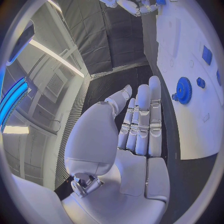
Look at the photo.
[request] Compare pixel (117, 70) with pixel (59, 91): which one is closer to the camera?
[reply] The nearer one is pixel (117, 70).
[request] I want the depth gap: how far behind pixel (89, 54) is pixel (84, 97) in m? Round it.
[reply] Pixel (84, 97) is farther by 0.5 metres.
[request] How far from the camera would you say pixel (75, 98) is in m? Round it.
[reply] Maybe 1.6 metres.
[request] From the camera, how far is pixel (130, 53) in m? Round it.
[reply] Maybe 1.0 metres.
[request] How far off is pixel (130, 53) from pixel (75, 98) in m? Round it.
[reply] It comes to 1.7 metres.
